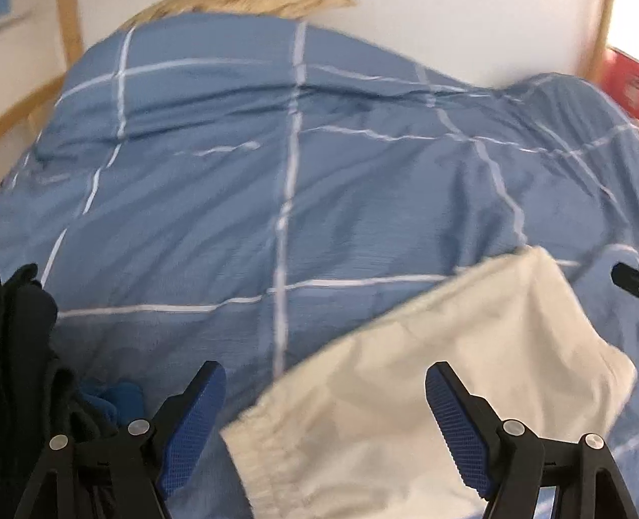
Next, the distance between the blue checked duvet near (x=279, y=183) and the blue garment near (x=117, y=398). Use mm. Estimated: 292 mm.
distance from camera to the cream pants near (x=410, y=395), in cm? About 21.5 cm from the camera.
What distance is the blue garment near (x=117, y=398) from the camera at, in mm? Roughly 200 mm from the viewpoint.
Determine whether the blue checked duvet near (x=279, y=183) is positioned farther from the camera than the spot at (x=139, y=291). yes
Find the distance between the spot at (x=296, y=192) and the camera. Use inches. Maybe 14.2 in.
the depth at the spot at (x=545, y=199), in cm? Roughly 39.9 cm from the viewpoint.
